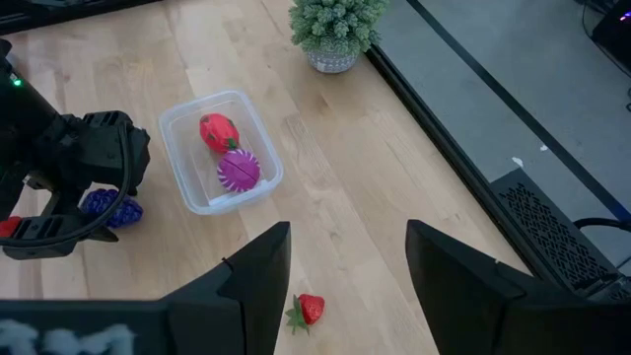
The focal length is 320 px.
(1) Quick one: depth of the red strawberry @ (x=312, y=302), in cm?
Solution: 34.5 cm or so.
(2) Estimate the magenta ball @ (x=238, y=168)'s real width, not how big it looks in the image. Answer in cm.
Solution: That'd be about 5.2 cm.
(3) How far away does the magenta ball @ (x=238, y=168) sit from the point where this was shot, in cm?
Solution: 39.4 cm.
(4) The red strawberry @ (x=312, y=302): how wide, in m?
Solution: About 0.027 m, judging by the image.
